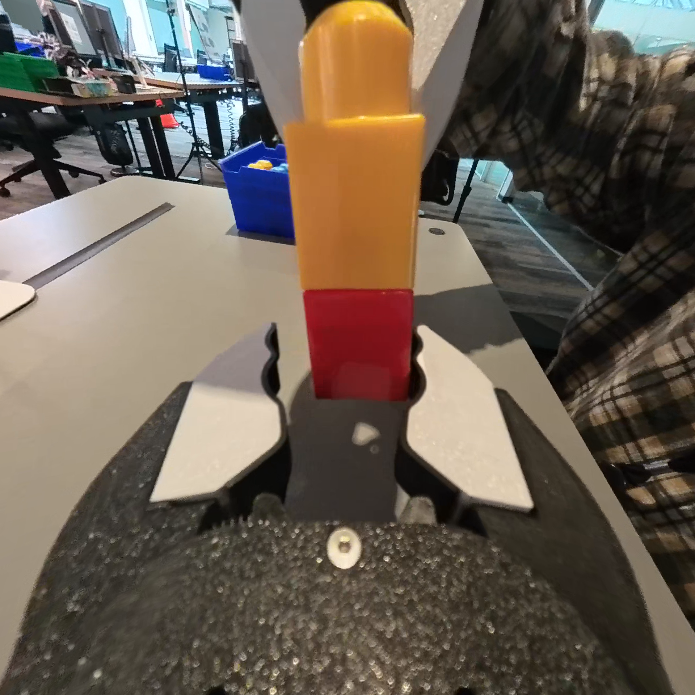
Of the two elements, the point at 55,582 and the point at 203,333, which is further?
the point at 203,333

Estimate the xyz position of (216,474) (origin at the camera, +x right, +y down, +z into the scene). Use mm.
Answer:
(-29, 28, 64)

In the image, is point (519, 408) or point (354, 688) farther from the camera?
point (519, 408)

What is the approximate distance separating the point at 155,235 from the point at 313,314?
49.8cm

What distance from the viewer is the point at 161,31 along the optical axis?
4654mm

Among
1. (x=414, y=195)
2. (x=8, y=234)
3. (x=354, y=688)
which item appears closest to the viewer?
(x=354, y=688)

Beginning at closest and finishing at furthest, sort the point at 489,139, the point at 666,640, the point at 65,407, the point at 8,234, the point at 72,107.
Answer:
1. the point at 666,640
2. the point at 65,407
3. the point at 489,139
4. the point at 8,234
5. the point at 72,107

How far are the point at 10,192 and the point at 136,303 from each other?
129.45 inches

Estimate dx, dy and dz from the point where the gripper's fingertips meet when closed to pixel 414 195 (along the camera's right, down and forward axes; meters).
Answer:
(0.017, -0.027, -0.074)

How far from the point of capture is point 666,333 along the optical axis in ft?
0.884

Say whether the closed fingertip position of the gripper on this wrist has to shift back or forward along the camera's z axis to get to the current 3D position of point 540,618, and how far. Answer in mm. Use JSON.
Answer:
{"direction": "back", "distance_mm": 101}

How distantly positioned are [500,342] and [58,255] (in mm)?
582

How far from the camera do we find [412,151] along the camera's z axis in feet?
0.216

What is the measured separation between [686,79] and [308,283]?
0.389 metres

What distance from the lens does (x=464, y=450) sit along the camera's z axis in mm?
71

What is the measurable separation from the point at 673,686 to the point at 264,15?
13.82 inches

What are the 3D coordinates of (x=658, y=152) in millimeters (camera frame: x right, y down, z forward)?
(274, -172, 257)

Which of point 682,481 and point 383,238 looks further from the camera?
point 682,481

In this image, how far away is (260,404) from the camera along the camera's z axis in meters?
0.082

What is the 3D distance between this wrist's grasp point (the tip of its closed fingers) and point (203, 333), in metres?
0.225

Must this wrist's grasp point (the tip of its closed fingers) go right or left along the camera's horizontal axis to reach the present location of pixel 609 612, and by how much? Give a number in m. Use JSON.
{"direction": "right", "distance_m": 0.042}

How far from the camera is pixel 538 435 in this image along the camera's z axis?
0.249 ft

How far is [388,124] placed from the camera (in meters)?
0.064

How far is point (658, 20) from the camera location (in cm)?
209.6

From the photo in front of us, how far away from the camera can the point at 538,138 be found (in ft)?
0.895

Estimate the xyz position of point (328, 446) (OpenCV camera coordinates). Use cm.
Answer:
(-1.5, 7.8, 23.1)

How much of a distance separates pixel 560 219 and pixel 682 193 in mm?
3804
